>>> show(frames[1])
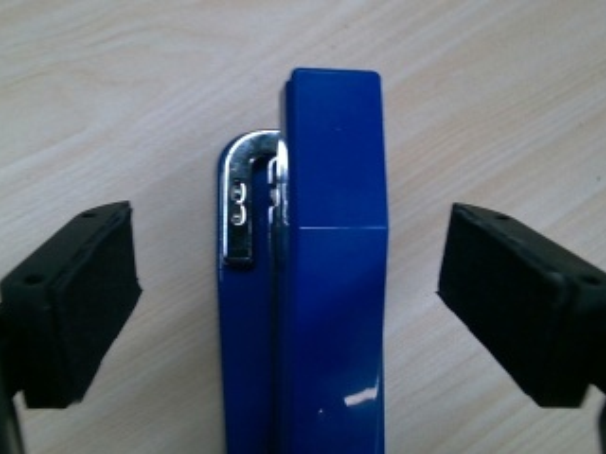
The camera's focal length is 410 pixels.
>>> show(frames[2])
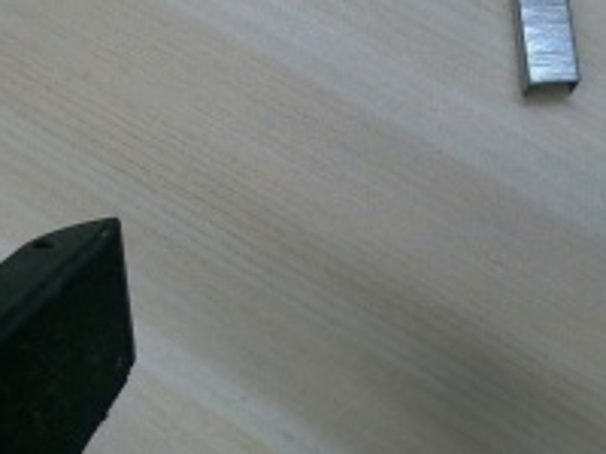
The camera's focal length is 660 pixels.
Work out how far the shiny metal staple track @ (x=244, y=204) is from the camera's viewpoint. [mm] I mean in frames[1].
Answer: 142
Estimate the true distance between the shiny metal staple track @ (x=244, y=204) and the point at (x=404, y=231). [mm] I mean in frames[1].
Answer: 62
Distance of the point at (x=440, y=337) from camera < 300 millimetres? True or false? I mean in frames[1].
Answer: true
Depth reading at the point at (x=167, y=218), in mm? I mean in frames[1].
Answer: 146
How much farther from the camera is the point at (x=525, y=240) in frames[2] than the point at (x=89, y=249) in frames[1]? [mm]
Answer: 76
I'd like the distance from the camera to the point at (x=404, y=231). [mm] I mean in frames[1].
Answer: 161
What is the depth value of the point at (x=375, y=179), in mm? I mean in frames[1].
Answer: 103
